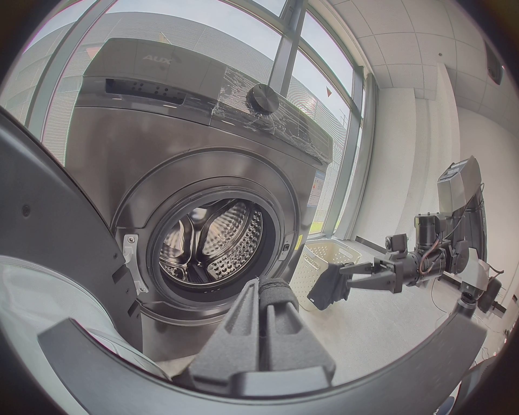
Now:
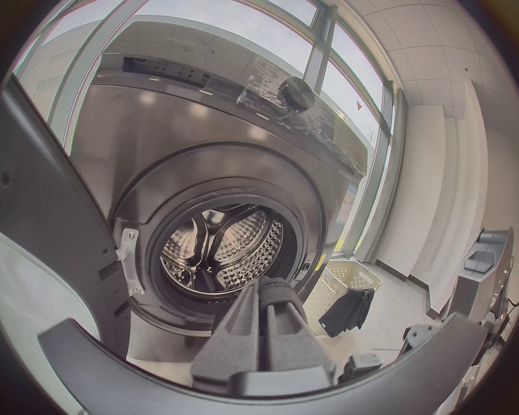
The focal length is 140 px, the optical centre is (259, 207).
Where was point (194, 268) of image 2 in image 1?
[185, 265]
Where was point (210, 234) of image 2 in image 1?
[196, 230]
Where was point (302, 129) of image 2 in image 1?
[269, 130]
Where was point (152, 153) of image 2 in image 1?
[143, 166]
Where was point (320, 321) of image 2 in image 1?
[308, 297]
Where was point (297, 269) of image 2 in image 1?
[278, 250]
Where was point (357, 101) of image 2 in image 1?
[326, 87]
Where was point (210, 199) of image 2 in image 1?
[196, 199]
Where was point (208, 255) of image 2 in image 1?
[196, 251]
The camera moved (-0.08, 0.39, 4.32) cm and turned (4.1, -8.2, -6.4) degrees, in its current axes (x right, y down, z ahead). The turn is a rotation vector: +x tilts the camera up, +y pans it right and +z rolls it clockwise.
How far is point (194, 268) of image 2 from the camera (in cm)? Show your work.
Match in image 1: (185, 265)
Lens distortion: too large to triangulate
Depth ≈ 53.4 cm
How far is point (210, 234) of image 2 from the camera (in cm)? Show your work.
Match in image 1: (196, 230)
Lens distortion: small
Without the rotation = (196, 230) rotated by (-4.1, 8.2, 6.4) degrees = (216, 233)
Disparity in x = 216 − 210 = 6 px, too small to triangulate
Depth ≈ 51.0 cm
